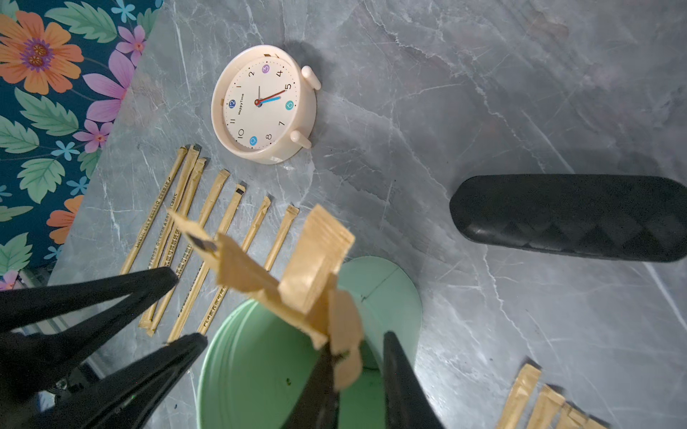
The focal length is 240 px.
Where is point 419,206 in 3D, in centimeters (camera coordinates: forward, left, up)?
(24.8, -6.8, 0.2)

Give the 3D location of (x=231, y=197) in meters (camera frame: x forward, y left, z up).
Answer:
(0.319, 0.164, 0.014)

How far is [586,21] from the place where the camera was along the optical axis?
8.70 inches

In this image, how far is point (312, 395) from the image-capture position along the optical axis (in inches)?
2.57

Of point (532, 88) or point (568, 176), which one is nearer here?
point (568, 176)

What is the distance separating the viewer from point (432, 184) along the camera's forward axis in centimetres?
24.7

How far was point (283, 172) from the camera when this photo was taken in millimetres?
299

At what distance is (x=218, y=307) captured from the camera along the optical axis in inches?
12.11

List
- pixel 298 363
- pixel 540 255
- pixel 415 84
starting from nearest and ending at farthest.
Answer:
pixel 298 363 < pixel 540 255 < pixel 415 84

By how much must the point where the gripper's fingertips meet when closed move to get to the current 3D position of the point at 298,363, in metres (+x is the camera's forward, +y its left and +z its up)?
(0.092, 0.044, -0.062)

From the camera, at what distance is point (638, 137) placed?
0.664ft

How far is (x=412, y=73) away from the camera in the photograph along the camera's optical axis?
0.264 m

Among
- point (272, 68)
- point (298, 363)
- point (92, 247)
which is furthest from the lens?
point (92, 247)

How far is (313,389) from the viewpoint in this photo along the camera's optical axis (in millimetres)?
67

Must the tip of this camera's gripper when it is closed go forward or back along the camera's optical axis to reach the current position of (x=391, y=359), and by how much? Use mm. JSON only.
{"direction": "back", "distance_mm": 18}

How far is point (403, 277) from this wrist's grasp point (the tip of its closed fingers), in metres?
0.154

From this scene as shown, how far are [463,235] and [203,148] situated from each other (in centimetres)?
35.2

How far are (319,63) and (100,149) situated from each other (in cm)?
48.4

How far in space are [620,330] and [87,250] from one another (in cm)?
68.3

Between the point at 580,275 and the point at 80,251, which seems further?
the point at 80,251

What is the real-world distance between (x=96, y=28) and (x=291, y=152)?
425 mm

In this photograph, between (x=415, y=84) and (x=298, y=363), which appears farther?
(x=415, y=84)

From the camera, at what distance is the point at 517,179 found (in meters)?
0.199

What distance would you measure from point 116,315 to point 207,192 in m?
0.238

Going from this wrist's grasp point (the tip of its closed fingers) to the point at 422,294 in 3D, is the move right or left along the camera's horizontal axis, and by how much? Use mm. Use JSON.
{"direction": "right", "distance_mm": 67}

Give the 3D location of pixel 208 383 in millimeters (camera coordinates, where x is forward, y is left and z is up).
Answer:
(123, 75, -84)

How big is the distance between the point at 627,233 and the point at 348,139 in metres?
0.245
